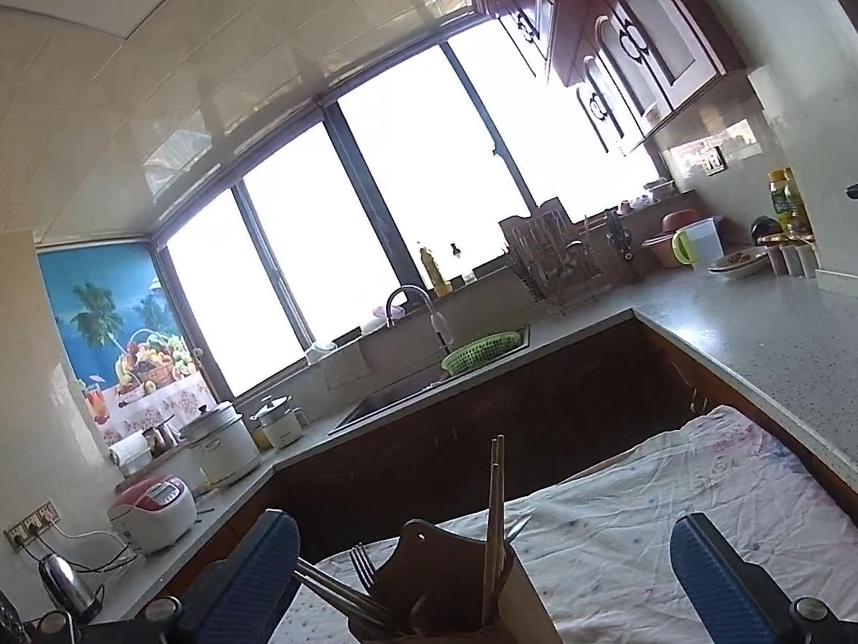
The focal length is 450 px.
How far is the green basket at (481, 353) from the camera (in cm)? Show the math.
True span ≈ 29.3 cm
Edge pixels: (445, 370), (519, 333)
Apparent span = sqrt((519 - 445)^2 + (370 - 333)^2) = 83 px
Depth = focal length * true span / apparent span = 450 * 29.3 / 83 = 158.9 cm
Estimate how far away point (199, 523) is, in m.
1.255
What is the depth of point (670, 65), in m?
0.798
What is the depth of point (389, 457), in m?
1.547
